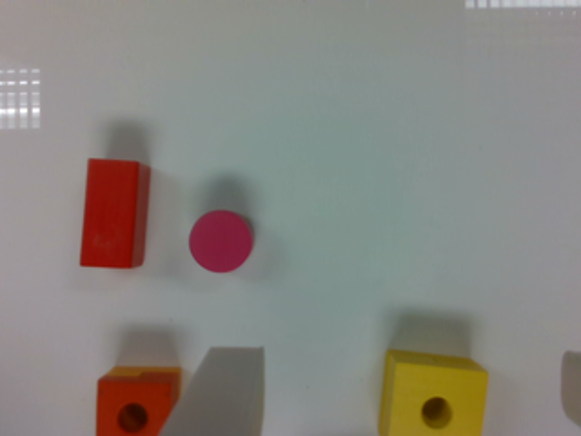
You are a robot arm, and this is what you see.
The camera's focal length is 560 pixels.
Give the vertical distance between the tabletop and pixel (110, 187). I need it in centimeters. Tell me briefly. Its height is 2.5cm.
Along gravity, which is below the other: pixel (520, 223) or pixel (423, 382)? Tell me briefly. It's pixel (520, 223).
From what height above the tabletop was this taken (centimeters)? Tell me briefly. It's 32.8cm up.
